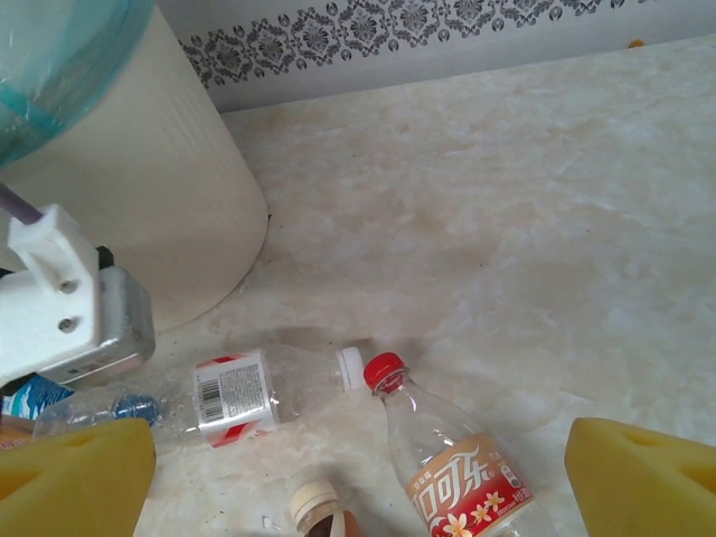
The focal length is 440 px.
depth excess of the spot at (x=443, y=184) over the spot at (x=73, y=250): 26.4 centimetres
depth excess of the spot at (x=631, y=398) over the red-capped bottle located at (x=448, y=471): 4.9 centimetres
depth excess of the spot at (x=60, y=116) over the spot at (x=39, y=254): 7.8 centimetres
